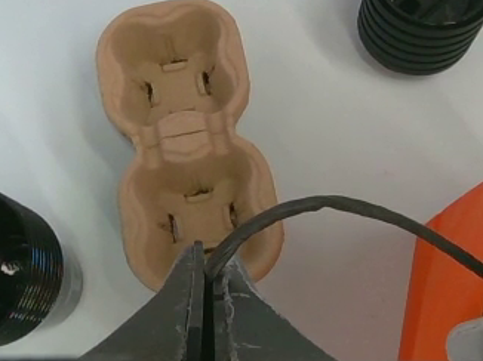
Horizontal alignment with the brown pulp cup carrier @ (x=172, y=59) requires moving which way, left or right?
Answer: For the brown pulp cup carrier @ (x=172, y=59), it's left.
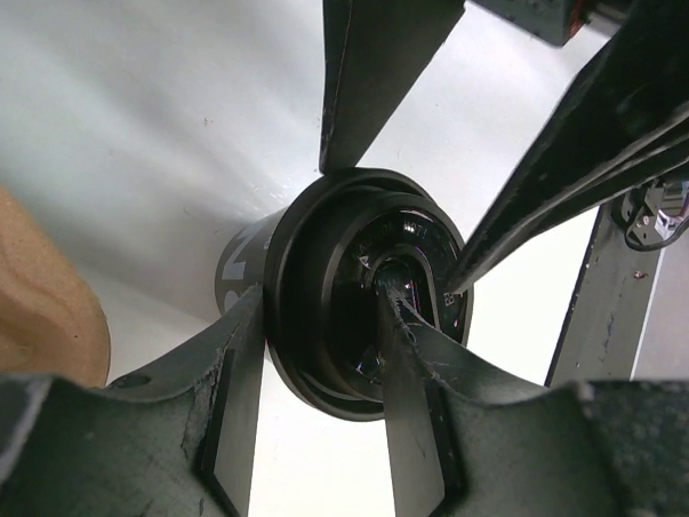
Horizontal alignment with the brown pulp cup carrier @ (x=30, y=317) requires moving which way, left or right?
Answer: For the brown pulp cup carrier @ (x=30, y=317), it's left.
